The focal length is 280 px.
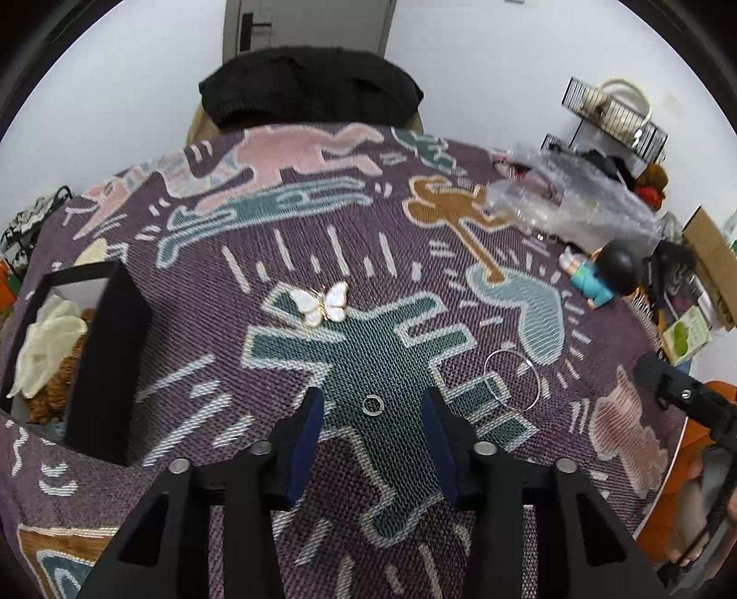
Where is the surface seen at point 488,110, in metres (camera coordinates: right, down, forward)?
(0.423, -0.755, 0.750)

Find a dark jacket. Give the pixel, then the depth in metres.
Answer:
(308, 87), 0.416 metres

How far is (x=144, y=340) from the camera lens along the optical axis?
0.150 metres

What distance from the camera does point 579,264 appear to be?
268mm

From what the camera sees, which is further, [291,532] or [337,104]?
[337,104]

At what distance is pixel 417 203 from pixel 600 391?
26.5 centimetres

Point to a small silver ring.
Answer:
[373, 404]

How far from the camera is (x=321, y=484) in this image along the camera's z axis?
12.9 centimetres

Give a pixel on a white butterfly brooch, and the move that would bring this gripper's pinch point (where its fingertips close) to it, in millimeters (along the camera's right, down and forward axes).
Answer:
(322, 303), offset (-33, -46, 59)

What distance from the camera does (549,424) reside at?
162 mm

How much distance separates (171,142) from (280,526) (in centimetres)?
148.1

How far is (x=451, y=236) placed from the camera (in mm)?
266

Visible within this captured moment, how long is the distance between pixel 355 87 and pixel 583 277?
528 mm

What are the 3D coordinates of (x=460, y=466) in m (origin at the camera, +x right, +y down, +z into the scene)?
(0.026, 0.043, 0.072)

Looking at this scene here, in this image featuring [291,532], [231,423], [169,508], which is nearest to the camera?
[169,508]

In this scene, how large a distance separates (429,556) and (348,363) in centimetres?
12.6

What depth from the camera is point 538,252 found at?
288 millimetres

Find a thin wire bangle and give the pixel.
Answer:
[511,379]

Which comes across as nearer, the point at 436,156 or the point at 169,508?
the point at 169,508

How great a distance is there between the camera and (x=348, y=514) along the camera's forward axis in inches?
4.78

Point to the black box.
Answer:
[110, 341]

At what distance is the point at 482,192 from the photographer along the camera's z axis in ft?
1.124
